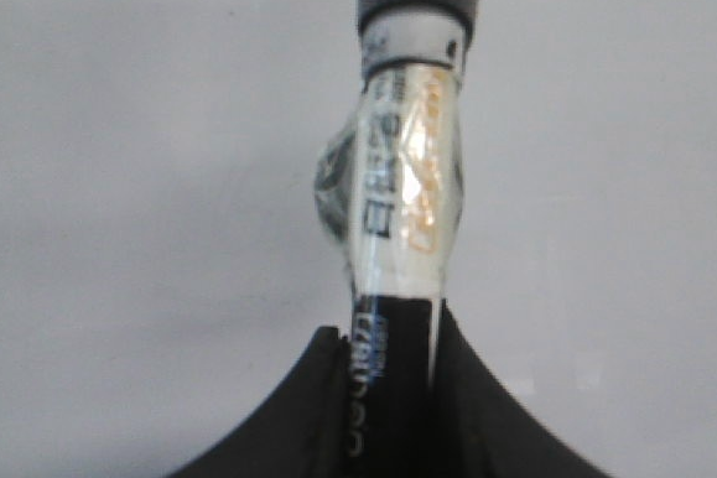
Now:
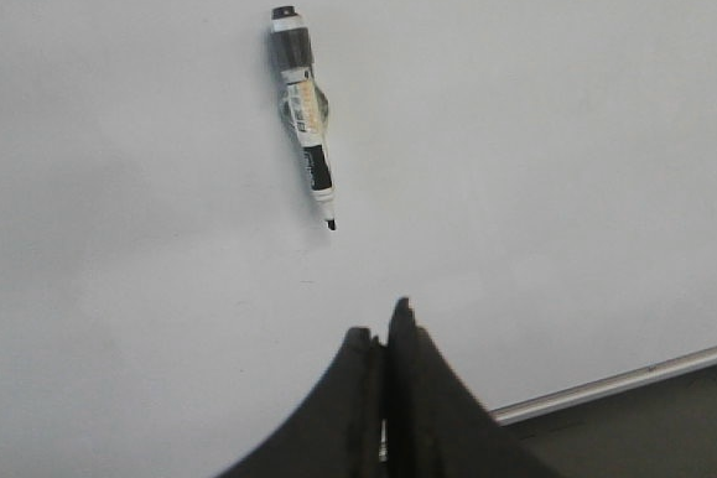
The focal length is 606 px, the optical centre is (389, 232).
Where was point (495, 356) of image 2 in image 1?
out of view
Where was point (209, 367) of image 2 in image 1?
out of view
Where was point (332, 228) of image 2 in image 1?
hidden
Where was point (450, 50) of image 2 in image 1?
[634, 140]
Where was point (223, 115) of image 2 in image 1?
[229, 187]
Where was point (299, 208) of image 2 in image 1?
hidden
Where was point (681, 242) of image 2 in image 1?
out of view
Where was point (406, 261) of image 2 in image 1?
hidden
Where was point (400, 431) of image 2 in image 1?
on the gripper
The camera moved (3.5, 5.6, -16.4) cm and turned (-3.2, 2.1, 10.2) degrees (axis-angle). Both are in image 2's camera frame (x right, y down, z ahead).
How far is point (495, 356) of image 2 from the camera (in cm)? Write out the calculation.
Match in image 1: out of view, so can't triangulate
Depth ≈ 48.8 cm
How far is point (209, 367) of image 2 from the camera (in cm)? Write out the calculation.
Match in image 1: out of view, so can't triangulate
Depth ≈ 44.1 cm
